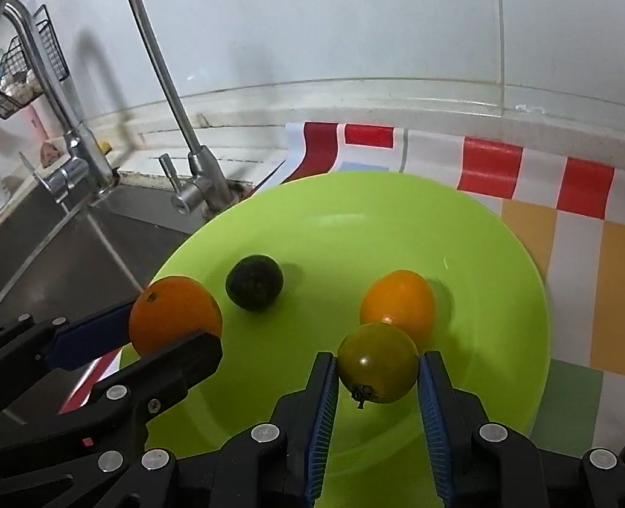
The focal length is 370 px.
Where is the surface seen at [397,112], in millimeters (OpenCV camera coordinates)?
(60, -106, 258)

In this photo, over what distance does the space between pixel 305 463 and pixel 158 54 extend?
27.3 centimetres

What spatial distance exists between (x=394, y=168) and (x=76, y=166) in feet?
1.373

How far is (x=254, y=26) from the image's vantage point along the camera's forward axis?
0.927 feet

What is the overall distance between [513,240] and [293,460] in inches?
5.86

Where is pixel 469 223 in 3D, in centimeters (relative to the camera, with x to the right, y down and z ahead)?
(8.3, -1.7, 18.6)

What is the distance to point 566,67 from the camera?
0.174 meters

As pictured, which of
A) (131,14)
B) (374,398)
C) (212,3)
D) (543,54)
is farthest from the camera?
(131,14)

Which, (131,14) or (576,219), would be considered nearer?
(576,219)

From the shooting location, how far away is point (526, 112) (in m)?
0.210

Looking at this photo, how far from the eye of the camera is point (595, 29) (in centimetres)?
14.4

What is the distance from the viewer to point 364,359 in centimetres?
11.2

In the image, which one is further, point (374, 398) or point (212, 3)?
point (212, 3)

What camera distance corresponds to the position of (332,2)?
232 millimetres

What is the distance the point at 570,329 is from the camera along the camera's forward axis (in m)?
0.143

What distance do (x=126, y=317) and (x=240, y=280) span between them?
6.3 centimetres

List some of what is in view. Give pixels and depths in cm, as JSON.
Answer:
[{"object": "lime-green plate", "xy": [481, 234], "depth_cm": 17.7}, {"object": "small yellow-orange fruit", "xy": [398, 305], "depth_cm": 14.6}, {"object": "dark green round fruit", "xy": [255, 283], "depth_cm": 18.9}, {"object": "yellow-green tomato", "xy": [379, 361], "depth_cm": 11.0}]

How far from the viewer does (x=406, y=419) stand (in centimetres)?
13.6
